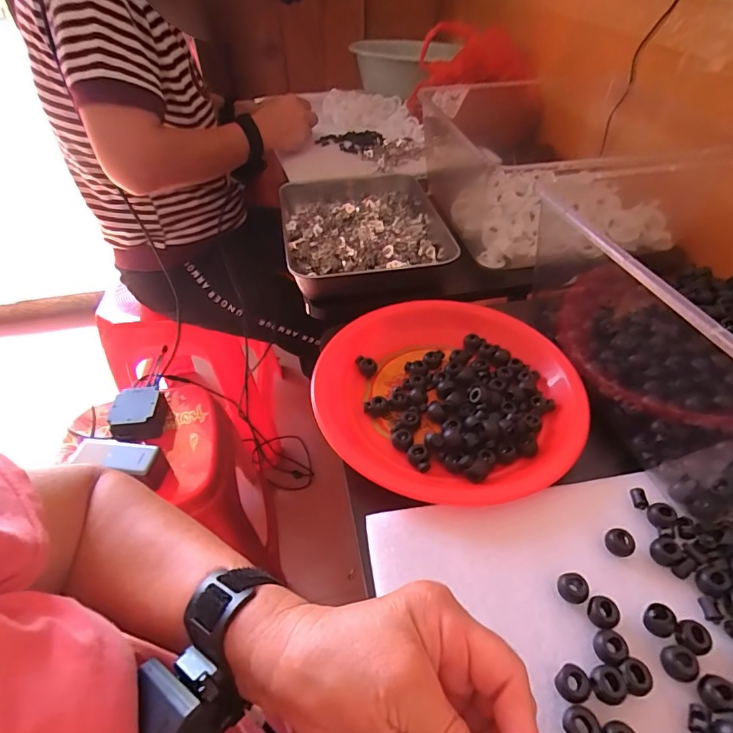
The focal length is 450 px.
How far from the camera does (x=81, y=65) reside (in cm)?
54.8

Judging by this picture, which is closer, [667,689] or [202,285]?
[667,689]

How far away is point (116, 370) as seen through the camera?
100.8 centimetres

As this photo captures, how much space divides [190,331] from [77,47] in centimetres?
48.9

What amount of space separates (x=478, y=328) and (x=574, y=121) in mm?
572

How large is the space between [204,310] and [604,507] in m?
0.77

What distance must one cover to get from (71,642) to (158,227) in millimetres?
714

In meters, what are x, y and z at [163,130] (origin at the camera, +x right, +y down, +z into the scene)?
(-0.282, -0.328, 0.626)

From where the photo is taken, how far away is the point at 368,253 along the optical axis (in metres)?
0.54

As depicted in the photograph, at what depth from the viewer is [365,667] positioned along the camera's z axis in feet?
0.65

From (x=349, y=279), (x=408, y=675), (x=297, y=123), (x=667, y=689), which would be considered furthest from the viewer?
(x=297, y=123)

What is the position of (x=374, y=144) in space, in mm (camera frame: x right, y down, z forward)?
(16, -419, 851)

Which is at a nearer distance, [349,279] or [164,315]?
[349,279]

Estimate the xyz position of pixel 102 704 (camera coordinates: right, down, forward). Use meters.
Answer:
(-0.121, 0.155, 0.207)

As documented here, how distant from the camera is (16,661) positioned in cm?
19.2

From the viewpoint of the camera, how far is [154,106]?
63.4cm

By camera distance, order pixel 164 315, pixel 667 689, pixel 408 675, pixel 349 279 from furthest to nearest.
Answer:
pixel 164 315 → pixel 349 279 → pixel 667 689 → pixel 408 675

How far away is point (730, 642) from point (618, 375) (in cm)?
19.9

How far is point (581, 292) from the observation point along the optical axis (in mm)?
466

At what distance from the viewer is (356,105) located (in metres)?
0.95

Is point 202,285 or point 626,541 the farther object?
point 202,285

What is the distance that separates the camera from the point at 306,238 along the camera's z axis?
0.59 metres

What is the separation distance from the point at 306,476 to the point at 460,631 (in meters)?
1.02
